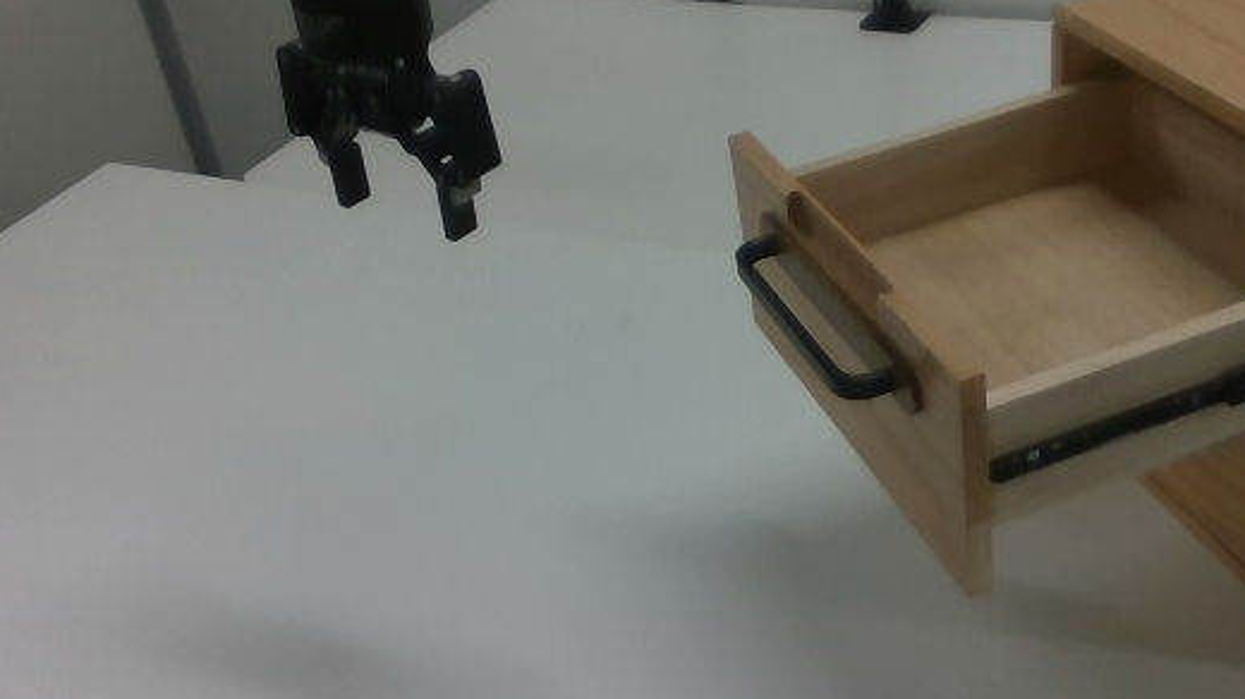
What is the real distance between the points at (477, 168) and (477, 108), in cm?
3.4
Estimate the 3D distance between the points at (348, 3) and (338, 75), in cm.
7.2
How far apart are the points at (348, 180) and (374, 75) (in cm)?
9.9
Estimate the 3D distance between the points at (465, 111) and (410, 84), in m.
0.034
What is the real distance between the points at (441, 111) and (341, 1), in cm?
7.8
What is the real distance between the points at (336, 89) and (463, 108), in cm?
8.5
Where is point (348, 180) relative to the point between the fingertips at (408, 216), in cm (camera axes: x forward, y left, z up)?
1.2, 3.9, 2.3
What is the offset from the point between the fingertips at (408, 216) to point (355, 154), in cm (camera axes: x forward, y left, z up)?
1.1, 3.5, 3.9
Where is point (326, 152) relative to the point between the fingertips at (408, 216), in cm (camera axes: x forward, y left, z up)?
-0.5, 4.9, 3.9
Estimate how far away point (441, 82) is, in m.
0.797
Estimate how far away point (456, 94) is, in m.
0.799
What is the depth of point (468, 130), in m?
0.810
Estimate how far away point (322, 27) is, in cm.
78.9
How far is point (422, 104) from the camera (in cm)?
83.4
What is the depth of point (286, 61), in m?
0.861
